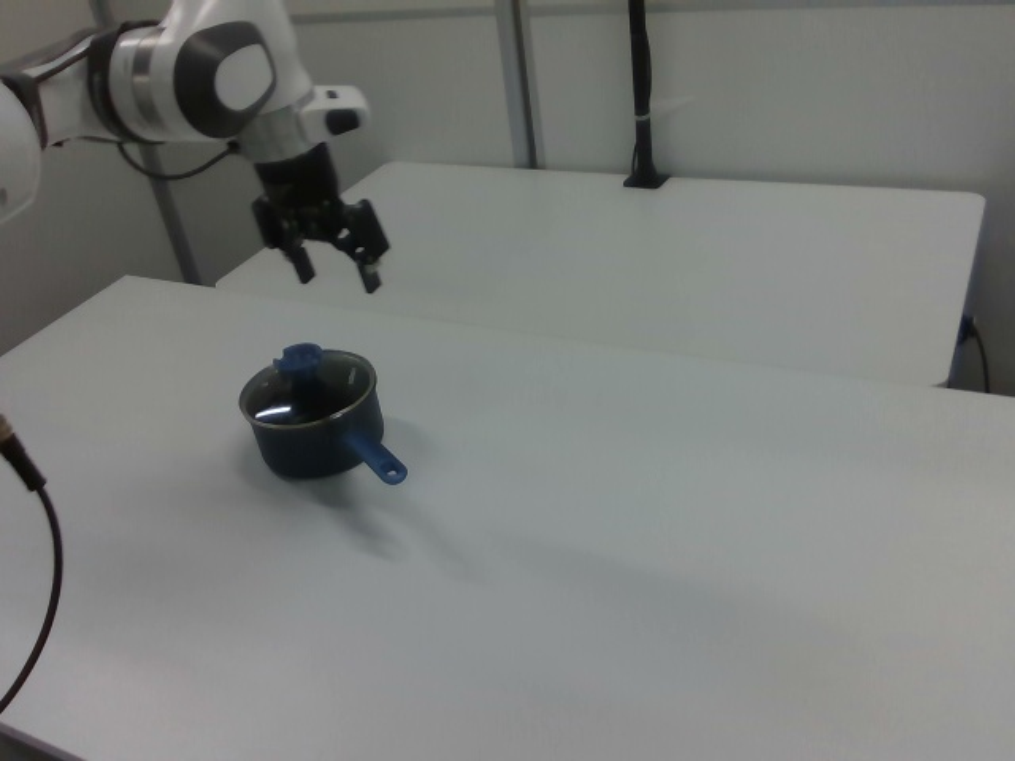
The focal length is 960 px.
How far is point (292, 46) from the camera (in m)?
0.881
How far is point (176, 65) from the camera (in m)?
0.775
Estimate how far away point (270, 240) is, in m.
1.041
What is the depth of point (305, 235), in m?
1.010
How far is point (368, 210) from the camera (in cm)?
96.7
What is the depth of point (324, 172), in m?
0.948
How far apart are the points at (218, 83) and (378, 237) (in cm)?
24.2
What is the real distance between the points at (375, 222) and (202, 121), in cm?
22.0
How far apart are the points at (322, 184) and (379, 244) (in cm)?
8.3
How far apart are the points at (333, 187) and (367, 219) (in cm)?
4.6
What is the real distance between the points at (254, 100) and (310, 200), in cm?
14.1
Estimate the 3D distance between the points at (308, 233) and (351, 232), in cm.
4.5
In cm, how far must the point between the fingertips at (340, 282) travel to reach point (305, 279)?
4.4
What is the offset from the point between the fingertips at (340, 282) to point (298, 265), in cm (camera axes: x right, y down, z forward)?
-4.5, -1.9, 0.2
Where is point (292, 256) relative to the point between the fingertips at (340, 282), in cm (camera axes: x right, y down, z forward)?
-5.1, -2.9, -0.3
